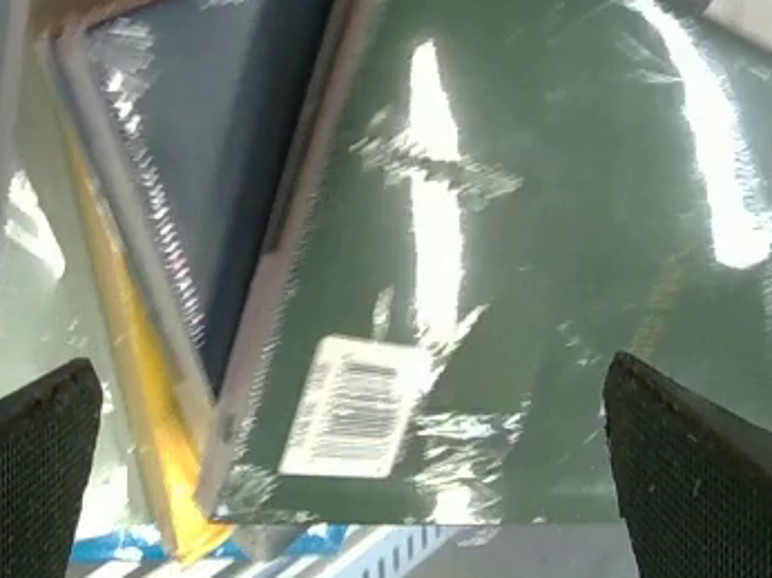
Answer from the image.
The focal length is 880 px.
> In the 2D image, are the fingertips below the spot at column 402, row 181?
Yes.
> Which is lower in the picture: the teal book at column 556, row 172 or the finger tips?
In the picture, the finger tips appear lower than the teal book at column 556, row 172.
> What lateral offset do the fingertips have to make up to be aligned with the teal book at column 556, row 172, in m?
Measured sideways from the fingers, the position of the teal book at column 556, row 172 is 0.053 meters to the right.
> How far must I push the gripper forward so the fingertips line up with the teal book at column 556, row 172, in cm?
Counting only the direction the gripper points, the teal book at column 556, row 172 is ahead of the jaw tips by 7.7 centimeters.
